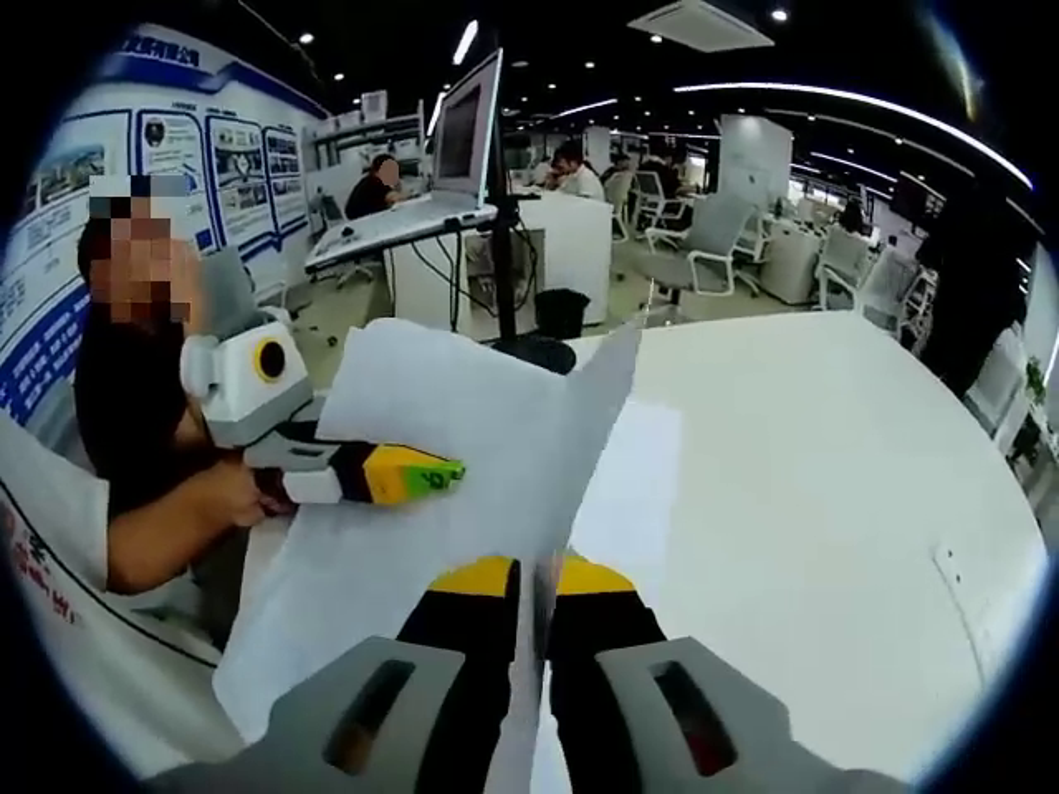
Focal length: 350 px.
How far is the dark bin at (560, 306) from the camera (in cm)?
183.9
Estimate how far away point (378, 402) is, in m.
0.199
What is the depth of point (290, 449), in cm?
17.0
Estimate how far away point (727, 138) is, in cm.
386.4
